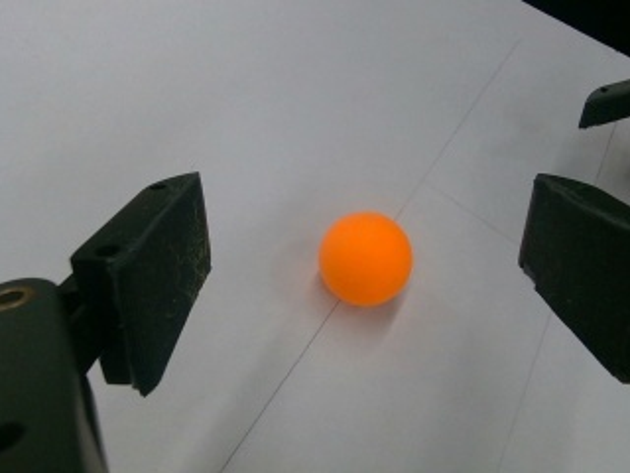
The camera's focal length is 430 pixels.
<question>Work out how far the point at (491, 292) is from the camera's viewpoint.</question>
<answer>21.0 cm</answer>
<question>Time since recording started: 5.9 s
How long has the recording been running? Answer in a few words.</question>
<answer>5.9 seconds</answer>
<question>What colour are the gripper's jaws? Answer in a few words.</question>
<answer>Black or very dark.</answer>
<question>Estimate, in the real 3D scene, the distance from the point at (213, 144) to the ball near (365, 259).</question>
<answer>10.9 cm</answer>
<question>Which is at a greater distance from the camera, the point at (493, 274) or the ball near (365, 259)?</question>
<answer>The point at (493, 274)</answer>
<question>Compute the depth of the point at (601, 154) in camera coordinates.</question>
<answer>28.1 cm</answer>
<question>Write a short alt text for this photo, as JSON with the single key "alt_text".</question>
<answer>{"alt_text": "A small round ball on a pale surface marked with thin lines, seen between the jaws of a gripper."}</answer>
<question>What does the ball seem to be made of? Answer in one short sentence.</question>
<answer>It seems to be made of plastic.</answer>
